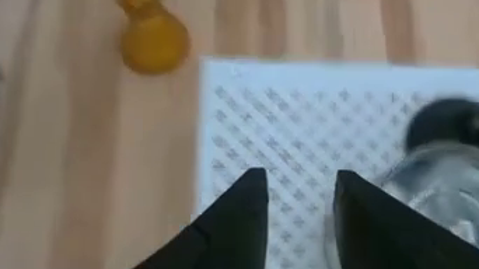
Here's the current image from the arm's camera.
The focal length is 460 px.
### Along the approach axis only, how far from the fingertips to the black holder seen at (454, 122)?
Roughly 0.161 m ahead of the tips.

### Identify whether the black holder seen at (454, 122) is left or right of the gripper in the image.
That's right.

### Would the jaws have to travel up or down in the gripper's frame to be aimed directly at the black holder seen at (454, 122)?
Shift down.

